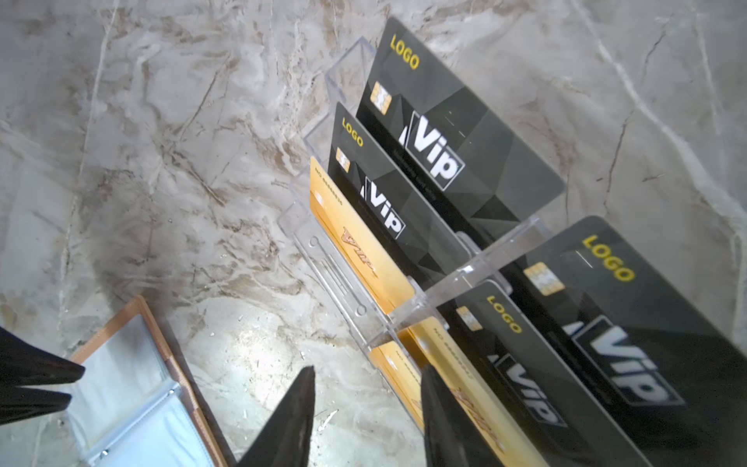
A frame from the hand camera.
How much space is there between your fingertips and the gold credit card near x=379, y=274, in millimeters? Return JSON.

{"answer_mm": 55}

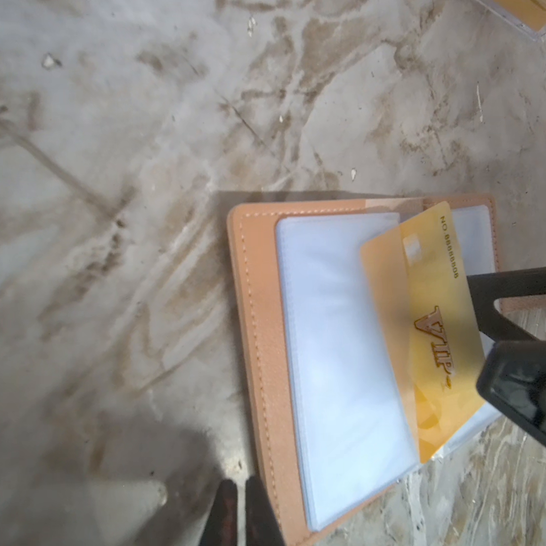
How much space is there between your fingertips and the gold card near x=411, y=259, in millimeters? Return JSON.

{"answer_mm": 99}

